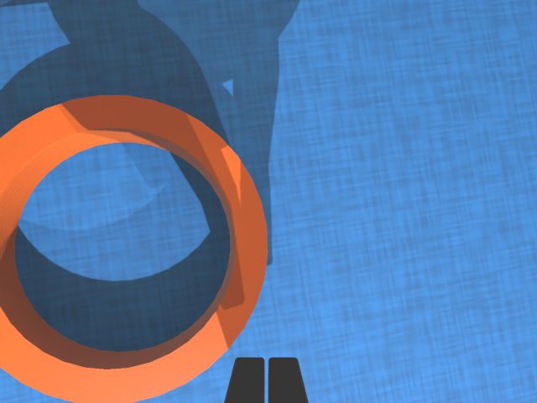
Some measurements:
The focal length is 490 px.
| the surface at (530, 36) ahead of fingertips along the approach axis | 9.4 cm |
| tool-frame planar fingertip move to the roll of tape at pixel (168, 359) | 3.1 cm left / 0.1 cm up |
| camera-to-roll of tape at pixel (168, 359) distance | 15.4 cm |
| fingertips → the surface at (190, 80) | 11.5 cm |
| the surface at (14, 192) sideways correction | 8.2 cm left |
